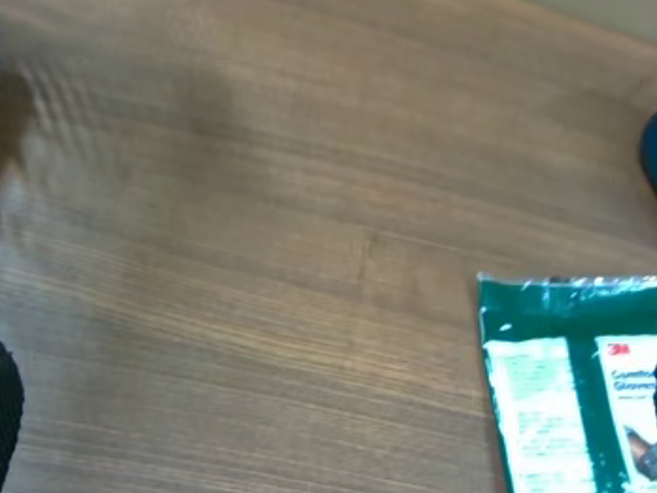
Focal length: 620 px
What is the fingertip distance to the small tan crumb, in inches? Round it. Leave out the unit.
Not found
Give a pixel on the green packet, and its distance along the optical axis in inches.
(576, 382), 15 in
